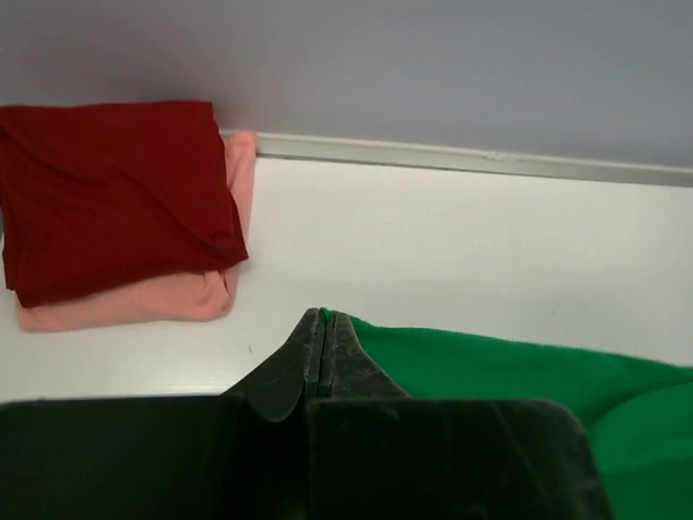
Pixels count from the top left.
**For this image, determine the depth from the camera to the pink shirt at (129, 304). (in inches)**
17.8in

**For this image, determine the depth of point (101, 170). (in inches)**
17.6in

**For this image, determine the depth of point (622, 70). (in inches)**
18.8in

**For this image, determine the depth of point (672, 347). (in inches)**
21.1in

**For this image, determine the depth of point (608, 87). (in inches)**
19.7in

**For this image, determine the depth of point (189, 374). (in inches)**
18.1in

